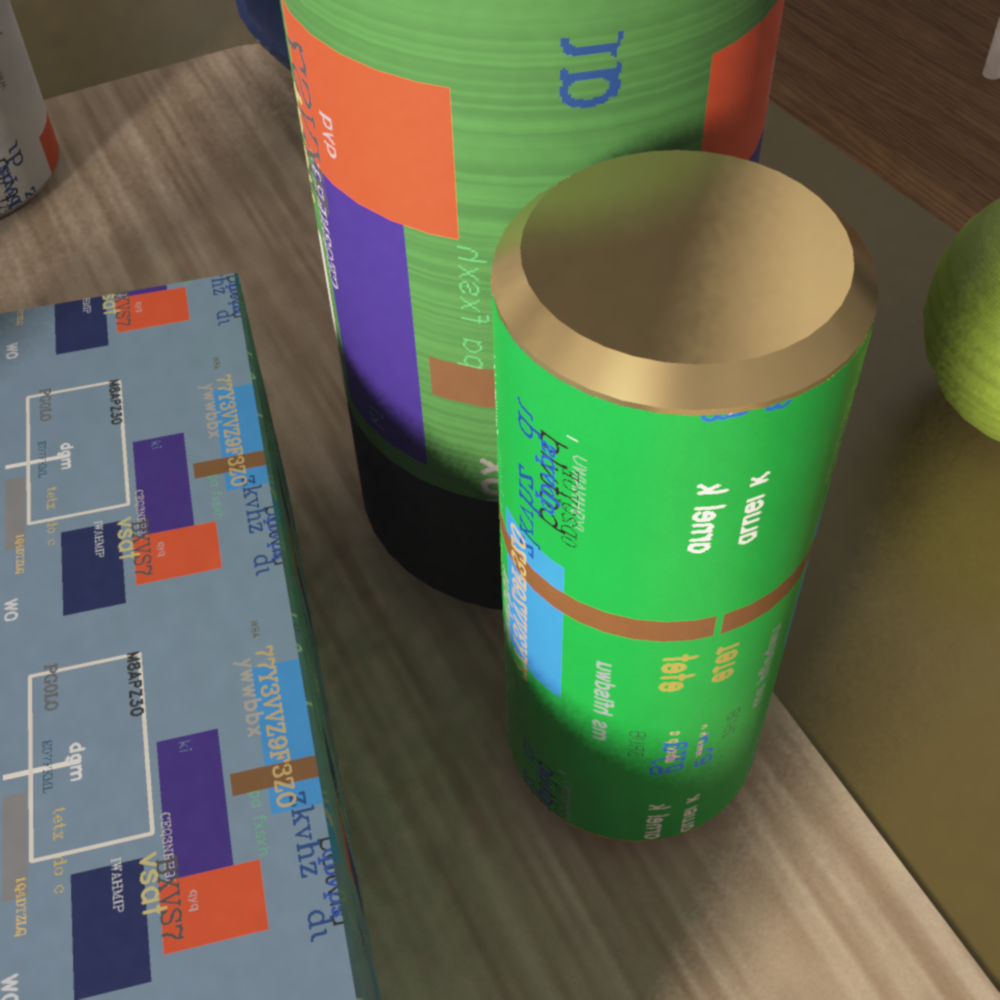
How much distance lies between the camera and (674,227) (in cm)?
17.5

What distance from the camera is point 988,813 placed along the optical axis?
0.861 ft

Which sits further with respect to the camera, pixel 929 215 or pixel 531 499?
pixel 929 215

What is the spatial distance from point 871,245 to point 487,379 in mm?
189

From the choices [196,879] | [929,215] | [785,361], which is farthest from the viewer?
[929,215]

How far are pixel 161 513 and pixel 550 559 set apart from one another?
0.074 m

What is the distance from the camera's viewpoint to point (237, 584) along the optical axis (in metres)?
0.214

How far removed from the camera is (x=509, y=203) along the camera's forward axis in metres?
0.206

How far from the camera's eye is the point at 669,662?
20.3 cm

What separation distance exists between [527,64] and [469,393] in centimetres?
7.2

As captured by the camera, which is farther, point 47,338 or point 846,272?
point 47,338

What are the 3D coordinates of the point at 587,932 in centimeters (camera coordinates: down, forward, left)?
(8.5, 24.8, -1.7)

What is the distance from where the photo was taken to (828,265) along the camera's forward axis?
0.554 feet

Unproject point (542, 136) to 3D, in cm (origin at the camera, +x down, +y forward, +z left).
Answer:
(-5.6, 19.6, -0.7)

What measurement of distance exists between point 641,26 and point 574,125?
18 mm

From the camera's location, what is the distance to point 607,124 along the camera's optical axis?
0.196 m

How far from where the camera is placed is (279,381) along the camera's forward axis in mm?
347
